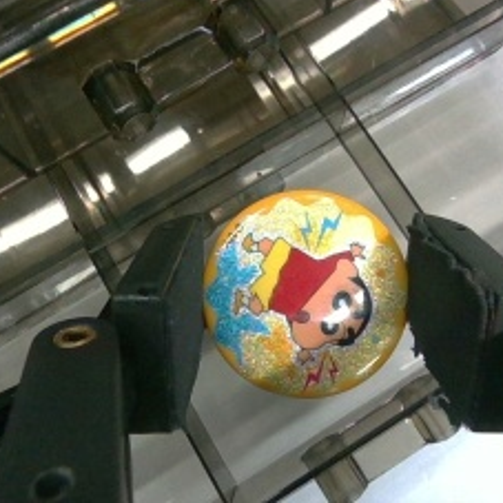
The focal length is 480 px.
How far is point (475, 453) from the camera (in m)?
0.14
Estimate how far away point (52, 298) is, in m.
0.15
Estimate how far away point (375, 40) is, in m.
0.18
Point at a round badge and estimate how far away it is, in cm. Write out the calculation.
Pixel: (304, 282)
Opposite edges: (305, 191), (305, 395)
Apparent size = 395 - 191 = 204 px
Physical size ≈ 4.0 cm
Distance from the camera = focal length * physical size / apparent size = 480 * 4.0 / 204 = 9.4 cm
